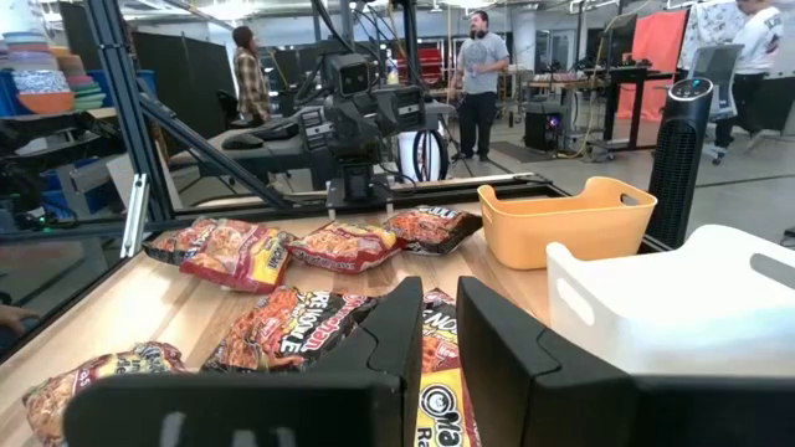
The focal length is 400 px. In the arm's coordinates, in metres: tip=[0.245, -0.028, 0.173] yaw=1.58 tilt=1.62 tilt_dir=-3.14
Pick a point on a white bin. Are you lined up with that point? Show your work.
White bin: at (704, 322)
Going straight down, the gripper lands: below the image
Offset right in the image ≈ 0.187 m
Offset up in the image ≈ 0.139 m
Image right, in the arm's axes = (cos(yaw), sin(yaw)) = (cos(1.58), sin(1.58)) = (-0.009, 1.000)
Image up, in the arm's axes = (-sin(yaw), cos(yaw)) = (-1.000, -0.009)
Move = offset right · image right + offset up · image up = 0.187 · (-0.009, 1.000) + 0.139 · (-1.000, -0.009) = (-0.141, 0.186) m
Target = tip + move = (0.245, -0.028) + (-0.141, 0.186) = (0.104, 0.158) m
Distance to move = √((-0.141)² + 0.186²) = 0.233 m
Lined up (within 0.02 m)? 0.233 ≥ 0.02, so no
